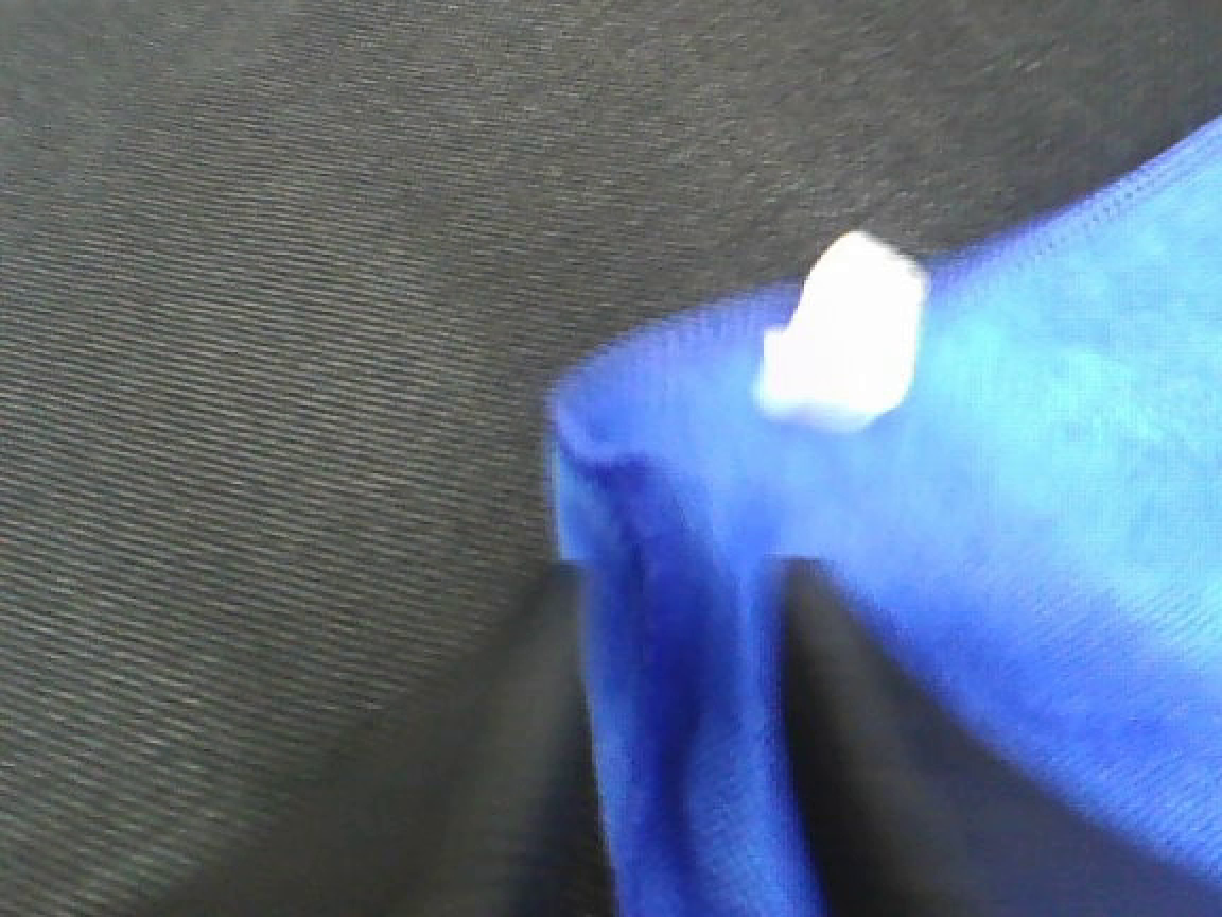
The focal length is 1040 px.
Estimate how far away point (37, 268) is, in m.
0.236
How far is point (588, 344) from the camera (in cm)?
20.4
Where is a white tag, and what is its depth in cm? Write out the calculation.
Location: (847, 334)
Edges: (790, 318), (916, 345)
Size in the image = sqrt((916 - 790)^2 + (345 - 318)^2) = 129 px
True size: about 2.1 cm
Distance = focal length * true size / size in the image = 1040 * 2.1 / 129 = 16.9 cm
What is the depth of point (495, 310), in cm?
21.1
